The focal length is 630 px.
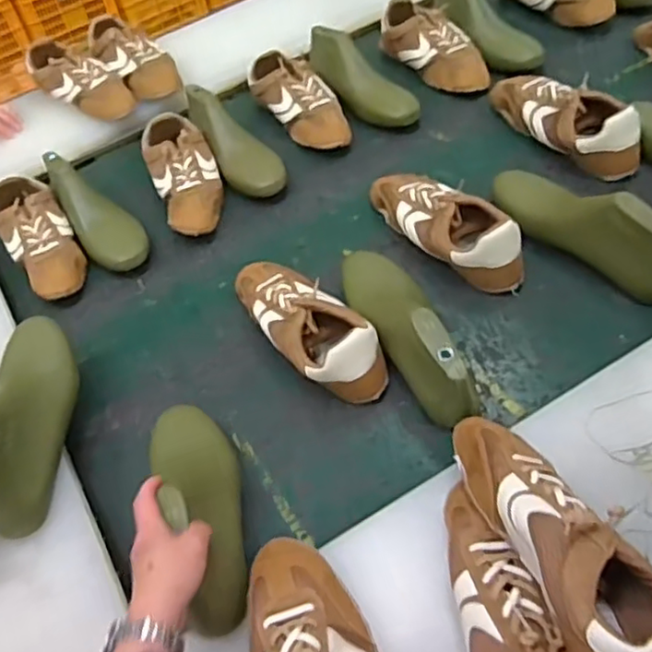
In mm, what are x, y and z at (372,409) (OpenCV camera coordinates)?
(52, 97, 724)

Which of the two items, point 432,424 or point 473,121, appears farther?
point 473,121

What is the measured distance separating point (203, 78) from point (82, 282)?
0.491m

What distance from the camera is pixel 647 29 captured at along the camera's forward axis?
110.6 cm

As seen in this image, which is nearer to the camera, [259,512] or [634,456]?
[634,456]

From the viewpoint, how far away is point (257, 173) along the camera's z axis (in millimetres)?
991

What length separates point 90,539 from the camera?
619mm

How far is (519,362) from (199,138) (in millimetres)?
605

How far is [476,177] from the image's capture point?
3.196 feet

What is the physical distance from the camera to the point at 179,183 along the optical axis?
96.4 centimetres

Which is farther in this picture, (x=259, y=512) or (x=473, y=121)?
(x=473, y=121)

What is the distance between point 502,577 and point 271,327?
0.390m

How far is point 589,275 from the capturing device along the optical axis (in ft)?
2.622

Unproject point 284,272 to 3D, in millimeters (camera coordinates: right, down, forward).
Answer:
(-55, -68, 819)

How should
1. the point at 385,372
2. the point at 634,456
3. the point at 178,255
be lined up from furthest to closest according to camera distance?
the point at 178,255 > the point at 385,372 > the point at 634,456

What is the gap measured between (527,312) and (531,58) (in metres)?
0.513

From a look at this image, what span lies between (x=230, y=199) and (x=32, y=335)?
0.396 metres

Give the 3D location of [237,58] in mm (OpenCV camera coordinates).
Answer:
(-168, -498, 1214)

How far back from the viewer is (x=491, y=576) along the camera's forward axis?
1.616 ft

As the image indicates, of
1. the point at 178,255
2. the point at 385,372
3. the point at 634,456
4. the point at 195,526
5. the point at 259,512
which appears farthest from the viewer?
the point at 178,255

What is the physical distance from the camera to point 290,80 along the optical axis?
108.1cm

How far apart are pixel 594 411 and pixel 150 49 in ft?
3.198

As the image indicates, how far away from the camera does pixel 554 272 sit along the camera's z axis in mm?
809
